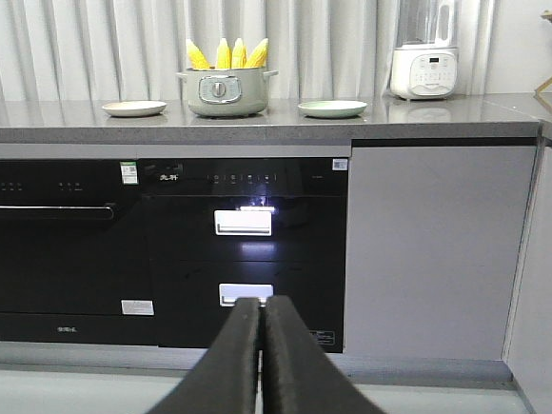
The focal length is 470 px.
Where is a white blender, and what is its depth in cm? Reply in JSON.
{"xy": [425, 54], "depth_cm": 152.2}
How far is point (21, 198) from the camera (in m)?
1.385
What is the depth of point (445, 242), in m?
1.303
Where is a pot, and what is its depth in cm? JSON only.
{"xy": [237, 90], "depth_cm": 130.5}
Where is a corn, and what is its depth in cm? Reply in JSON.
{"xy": [256, 61], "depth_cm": 138.0}
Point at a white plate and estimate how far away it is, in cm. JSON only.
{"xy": [146, 107], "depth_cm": 144.2}
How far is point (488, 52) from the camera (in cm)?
168.3
